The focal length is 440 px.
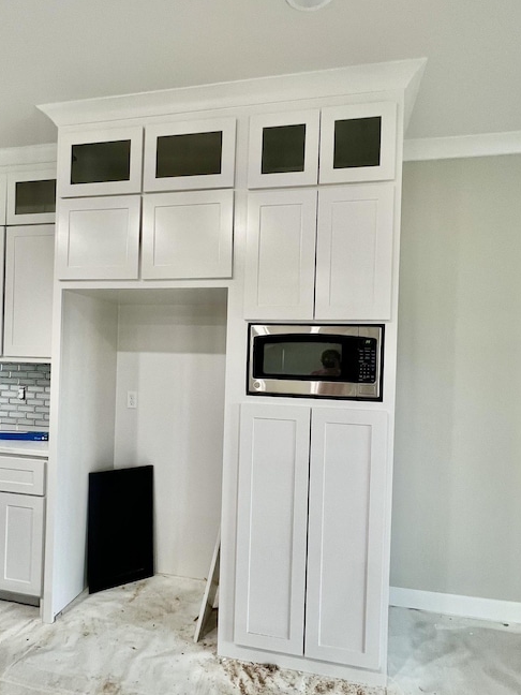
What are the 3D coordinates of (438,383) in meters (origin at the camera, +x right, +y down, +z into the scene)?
(1.02, 0.21, 2.57)

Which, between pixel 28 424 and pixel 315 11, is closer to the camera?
pixel 315 11

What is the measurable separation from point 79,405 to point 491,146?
2.72 meters

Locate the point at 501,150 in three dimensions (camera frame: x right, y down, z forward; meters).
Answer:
(1.33, -1.08, 2.53)

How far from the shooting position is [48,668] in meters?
1.94

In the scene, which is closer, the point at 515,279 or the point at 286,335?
the point at 286,335

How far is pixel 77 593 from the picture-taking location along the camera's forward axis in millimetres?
2535

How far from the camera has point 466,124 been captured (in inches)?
95.5

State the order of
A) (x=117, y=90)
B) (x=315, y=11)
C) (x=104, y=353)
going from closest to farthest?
1. (x=315, y=11)
2. (x=117, y=90)
3. (x=104, y=353)

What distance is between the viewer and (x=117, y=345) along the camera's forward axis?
292 centimetres

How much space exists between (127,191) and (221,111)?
0.60 meters

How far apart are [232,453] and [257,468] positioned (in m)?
0.15

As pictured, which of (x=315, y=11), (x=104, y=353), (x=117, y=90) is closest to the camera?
(x=315, y=11)

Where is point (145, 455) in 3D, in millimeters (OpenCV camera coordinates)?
(-762, 715, 2886)

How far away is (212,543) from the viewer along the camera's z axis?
2782mm

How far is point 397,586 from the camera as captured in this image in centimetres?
258

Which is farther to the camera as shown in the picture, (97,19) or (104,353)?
(104,353)

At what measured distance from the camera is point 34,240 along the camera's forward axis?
8.93 ft

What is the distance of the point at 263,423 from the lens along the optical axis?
204cm

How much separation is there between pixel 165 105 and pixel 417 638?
298cm

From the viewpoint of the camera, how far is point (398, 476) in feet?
8.51

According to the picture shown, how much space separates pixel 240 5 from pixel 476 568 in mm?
2930

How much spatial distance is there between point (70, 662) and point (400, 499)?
189 cm
